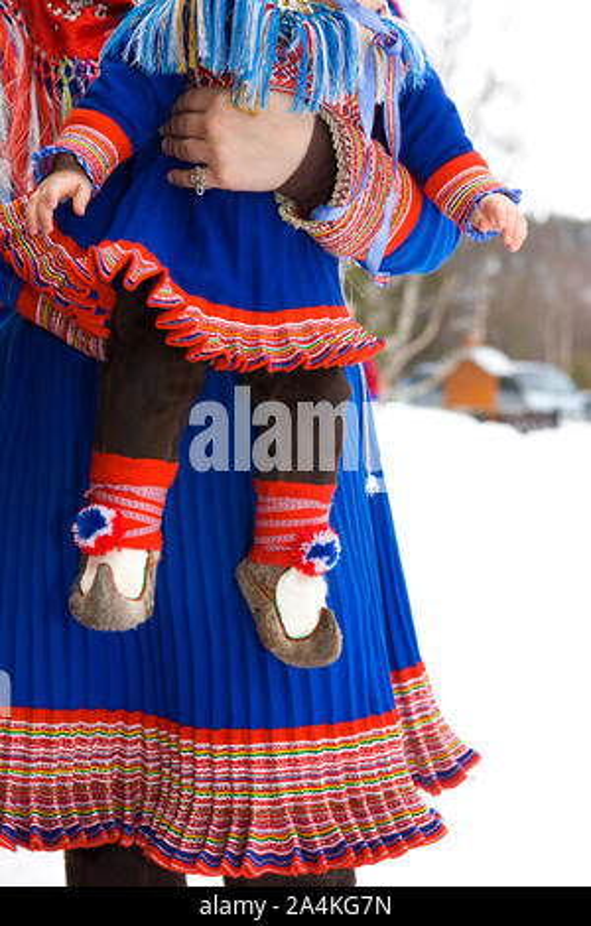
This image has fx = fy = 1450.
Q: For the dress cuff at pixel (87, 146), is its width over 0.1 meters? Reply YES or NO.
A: NO.
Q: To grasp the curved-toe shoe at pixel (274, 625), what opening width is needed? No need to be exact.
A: Around 6 centimeters.
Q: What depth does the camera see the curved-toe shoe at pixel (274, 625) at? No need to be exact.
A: Around 126 centimeters.
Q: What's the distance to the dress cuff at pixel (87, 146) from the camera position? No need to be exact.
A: Around 121 centimeters.
